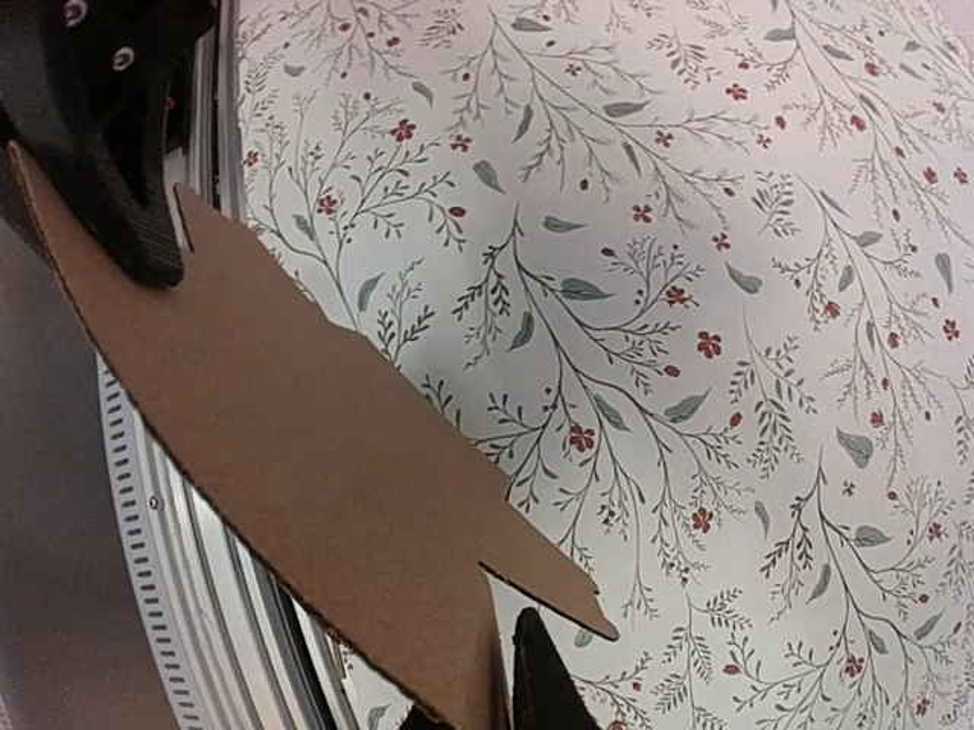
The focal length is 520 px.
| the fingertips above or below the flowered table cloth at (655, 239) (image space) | below |
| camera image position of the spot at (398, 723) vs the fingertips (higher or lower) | lower |
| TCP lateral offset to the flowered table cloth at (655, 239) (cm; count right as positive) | 10.4 |
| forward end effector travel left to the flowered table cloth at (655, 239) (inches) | 9.9 |
